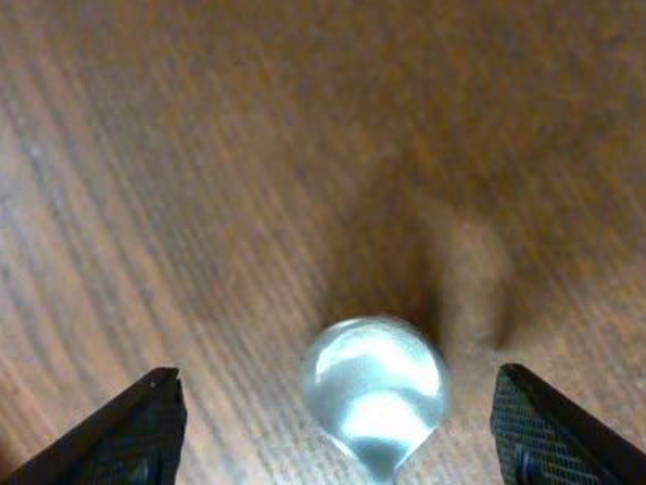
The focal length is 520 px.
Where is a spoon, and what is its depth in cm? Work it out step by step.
Pixel: (374, 375)
Edge pixels: (333, 325), (416, 446)
Size in pixels = sqrt((416 - 333)^2 + (446 - 325)^2) = 147 px
Actual size: about 2.9 cm
Depth = focal length * actual size / size in pixels = 520 * 2.9 / 147 = 10.3 cm
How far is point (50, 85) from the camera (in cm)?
11.0
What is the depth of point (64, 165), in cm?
11.2
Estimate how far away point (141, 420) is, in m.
0.077
